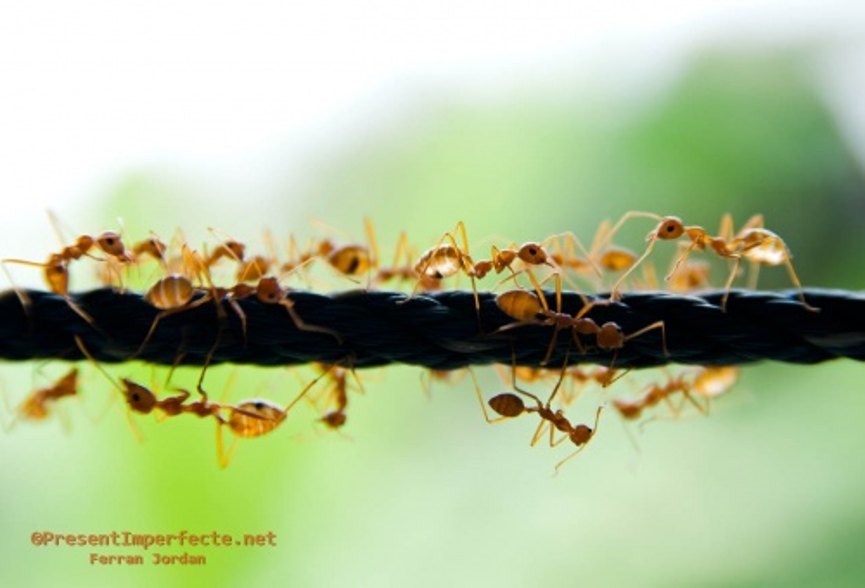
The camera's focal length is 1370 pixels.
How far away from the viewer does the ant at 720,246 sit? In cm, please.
Estimated at 7.6 cm.
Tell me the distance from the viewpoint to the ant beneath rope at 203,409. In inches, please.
I'd estimate 2.8 in.
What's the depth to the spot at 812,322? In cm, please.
6.5 cm or so.
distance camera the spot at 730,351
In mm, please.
66 mm from the camera.
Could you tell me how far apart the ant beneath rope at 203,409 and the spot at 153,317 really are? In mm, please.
Around 9 mm.
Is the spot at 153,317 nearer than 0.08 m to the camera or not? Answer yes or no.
Yes.
